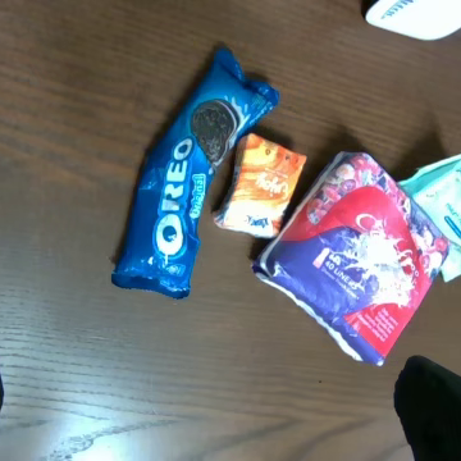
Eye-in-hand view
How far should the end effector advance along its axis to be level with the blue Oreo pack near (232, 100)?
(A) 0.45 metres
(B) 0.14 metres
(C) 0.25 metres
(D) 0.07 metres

(C) 0.25 metres

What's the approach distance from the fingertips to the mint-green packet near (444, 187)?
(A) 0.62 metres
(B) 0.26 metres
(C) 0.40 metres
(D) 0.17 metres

(B) 0.26 metres

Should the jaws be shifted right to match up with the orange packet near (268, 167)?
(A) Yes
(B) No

(A) Yes

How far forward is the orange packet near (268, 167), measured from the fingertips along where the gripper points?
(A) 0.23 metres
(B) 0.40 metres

(A) 0.23 metres

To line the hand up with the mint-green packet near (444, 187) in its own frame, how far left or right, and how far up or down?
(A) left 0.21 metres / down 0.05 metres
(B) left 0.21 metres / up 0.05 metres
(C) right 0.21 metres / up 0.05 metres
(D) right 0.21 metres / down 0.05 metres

(D) right 0.21 metres / down 0.05 metres

